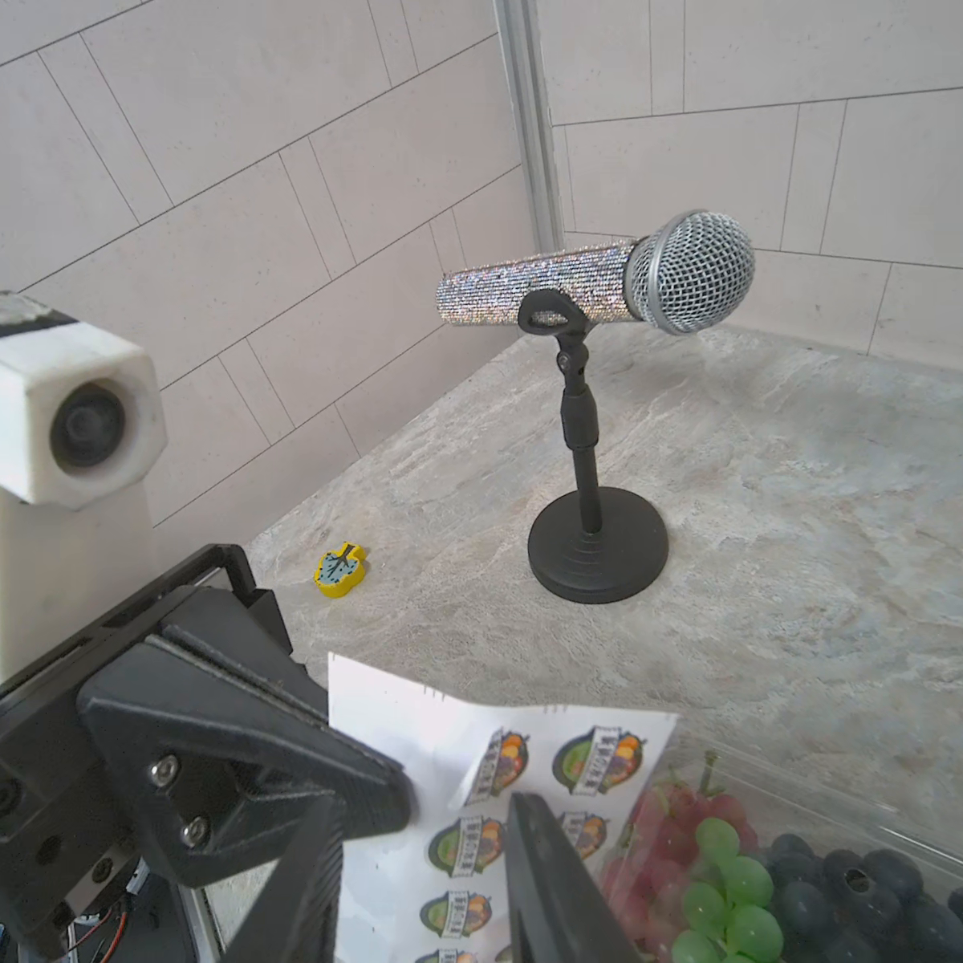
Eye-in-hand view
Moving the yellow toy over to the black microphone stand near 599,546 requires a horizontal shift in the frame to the right.
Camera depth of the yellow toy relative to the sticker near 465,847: farther.
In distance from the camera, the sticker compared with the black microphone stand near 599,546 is closer.
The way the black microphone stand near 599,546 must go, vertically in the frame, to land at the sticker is down.
